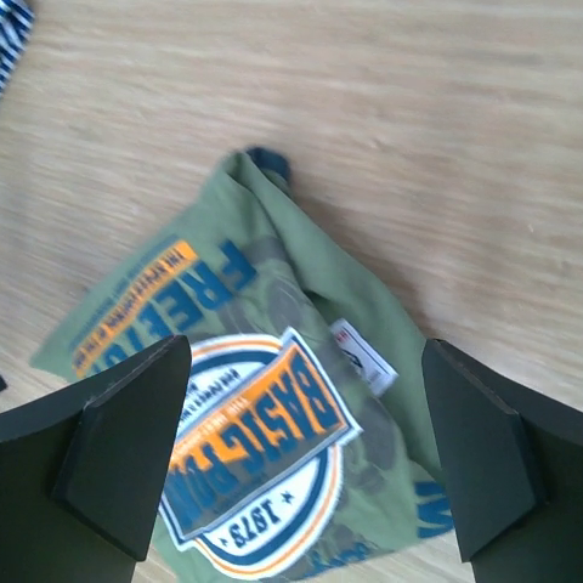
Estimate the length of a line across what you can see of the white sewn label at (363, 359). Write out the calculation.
Actual span ~ 4.3 cm
Endpoints: (331, 325), (388, 386)
Apparent span = sqrt((388 - 331)**2 + (386 - 325)**2) = 83 px
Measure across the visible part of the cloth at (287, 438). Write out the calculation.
Actual span ~ 20.5 cm
Endpoints: (151, 238), (368, 557)
Apparent span = sqrt((368 - 151)**2 + (557 - 238)**2) = 386 px
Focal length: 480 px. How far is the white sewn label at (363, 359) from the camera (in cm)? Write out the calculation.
Distance from the camera = focal length * actual span / apparent span = 480 * 4.3 / 83 = 24.9 cm
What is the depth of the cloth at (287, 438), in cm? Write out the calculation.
Distance from the camera = focal length * actual span / apparent span = 480 * 20.5 / 386 = 25.5 cm
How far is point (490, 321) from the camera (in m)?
0.240
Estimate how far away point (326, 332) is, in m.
0.246
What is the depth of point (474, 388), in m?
0.103
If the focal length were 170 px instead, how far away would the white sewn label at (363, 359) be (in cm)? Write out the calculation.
Distance from the camera = focal length * actual span / apparent span = 170 * 4.3 / 83 = 8.8 cm
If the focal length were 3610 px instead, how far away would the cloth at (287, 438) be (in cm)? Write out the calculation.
Distance from the camera = focal length * actual span / apparent span = 3610 * 20.5 / 386 = 191.7 cm
